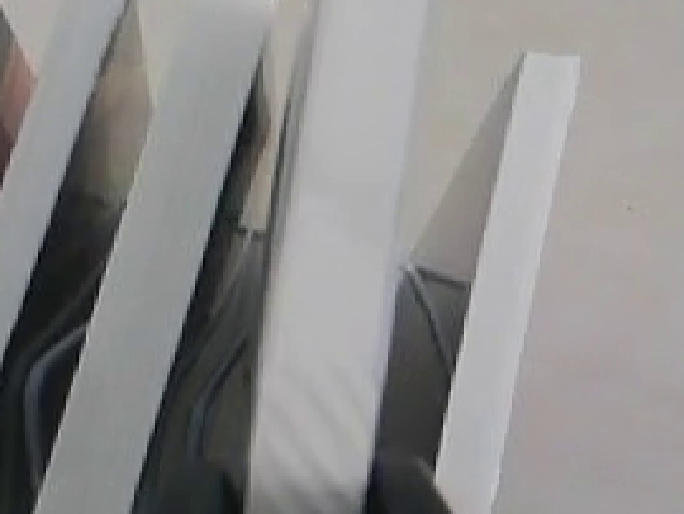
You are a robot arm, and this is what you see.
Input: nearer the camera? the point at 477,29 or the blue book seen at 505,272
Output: Pretty sure it's the blue book seen at 505,272.
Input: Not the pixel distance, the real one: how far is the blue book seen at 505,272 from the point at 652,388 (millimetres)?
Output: I'd say 220 mm.
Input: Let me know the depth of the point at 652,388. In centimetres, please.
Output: Looks like 44.2 cm.
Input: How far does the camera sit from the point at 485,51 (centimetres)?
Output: The point at 485,51 sits about 48.0 cm away.
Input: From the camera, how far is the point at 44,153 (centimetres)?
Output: The camera is 24.6 cm from the point at 44,153.
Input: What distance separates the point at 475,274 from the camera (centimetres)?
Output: Depth: 24.0 cm.
